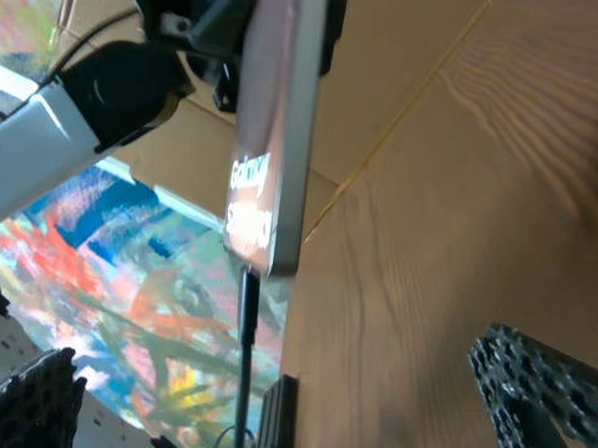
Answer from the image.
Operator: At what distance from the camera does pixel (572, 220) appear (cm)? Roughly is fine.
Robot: 30
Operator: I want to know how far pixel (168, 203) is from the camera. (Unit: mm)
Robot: 873
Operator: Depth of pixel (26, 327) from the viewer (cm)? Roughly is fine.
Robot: 115
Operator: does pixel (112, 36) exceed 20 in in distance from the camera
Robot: yes
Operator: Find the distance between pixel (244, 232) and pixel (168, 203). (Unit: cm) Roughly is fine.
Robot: 78
